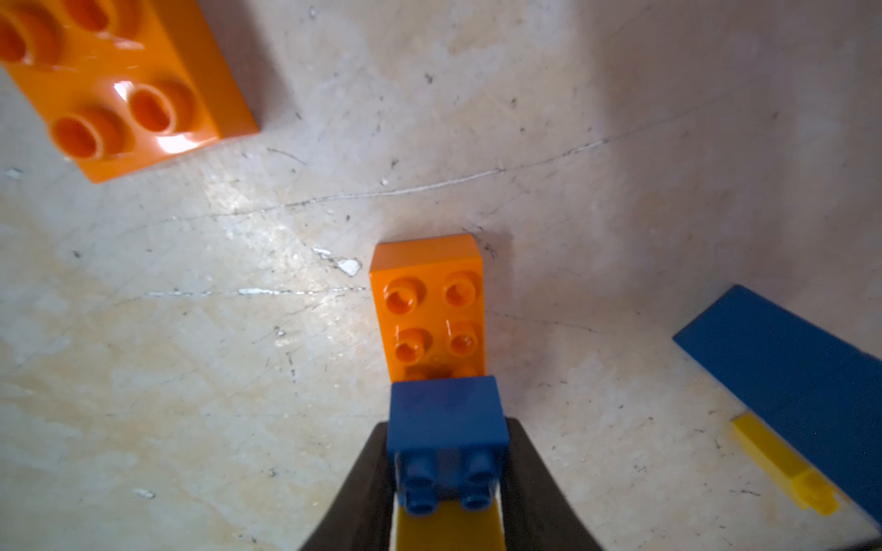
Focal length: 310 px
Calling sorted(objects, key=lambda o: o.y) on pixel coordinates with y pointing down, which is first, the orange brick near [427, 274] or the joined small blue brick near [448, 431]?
the orange brick
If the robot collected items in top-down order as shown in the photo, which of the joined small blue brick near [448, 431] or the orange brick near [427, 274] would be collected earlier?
the orange brick
